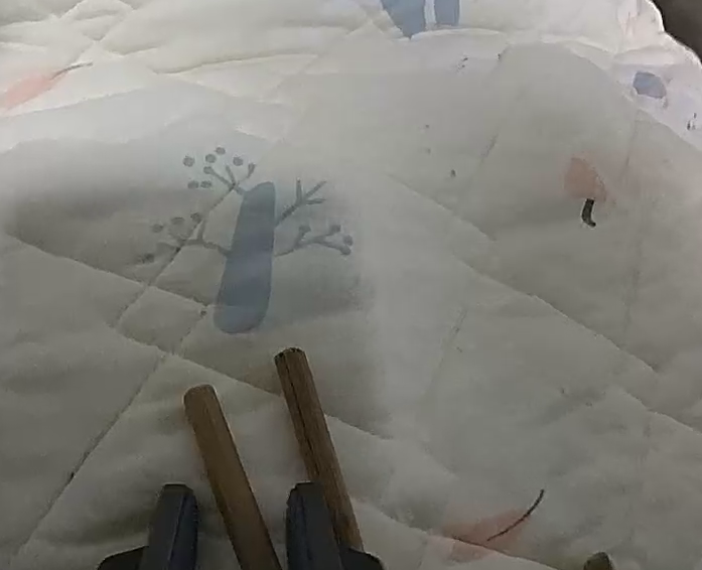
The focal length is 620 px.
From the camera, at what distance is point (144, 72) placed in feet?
0.524

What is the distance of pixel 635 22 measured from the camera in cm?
28.3

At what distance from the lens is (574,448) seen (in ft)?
0.469

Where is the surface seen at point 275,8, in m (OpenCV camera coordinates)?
(-0.020, -0.086, 0.177)

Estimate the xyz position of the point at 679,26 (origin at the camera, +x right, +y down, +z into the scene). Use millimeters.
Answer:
(233, -180, 360)

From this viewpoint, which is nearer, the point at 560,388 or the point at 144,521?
the point at 144,521

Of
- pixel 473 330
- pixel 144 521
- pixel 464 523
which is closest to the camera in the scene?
pixel 144 521

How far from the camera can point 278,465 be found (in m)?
0.115

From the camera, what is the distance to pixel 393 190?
0.165 m

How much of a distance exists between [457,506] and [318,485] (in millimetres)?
33

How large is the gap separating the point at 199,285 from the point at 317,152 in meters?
0.054

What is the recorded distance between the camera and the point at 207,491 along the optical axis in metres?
0.107

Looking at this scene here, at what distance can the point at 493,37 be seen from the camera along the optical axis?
0.226m

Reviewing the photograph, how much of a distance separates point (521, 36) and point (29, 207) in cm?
19.9

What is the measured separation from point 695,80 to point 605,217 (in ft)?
0.495

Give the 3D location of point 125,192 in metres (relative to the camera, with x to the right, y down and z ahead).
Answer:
(-0.052, -0.022, 0.136)

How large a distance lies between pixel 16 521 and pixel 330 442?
0.061m

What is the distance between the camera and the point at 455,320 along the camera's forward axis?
0.491 feet

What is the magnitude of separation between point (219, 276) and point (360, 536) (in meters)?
0.062

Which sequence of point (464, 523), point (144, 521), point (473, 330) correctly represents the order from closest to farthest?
1. point (144, 521)
2. point (464, 523)
3. point (473, 330)

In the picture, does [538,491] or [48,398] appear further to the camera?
[538,491]

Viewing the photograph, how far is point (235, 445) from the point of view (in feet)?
0.365

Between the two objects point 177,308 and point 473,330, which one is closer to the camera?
point 177,308
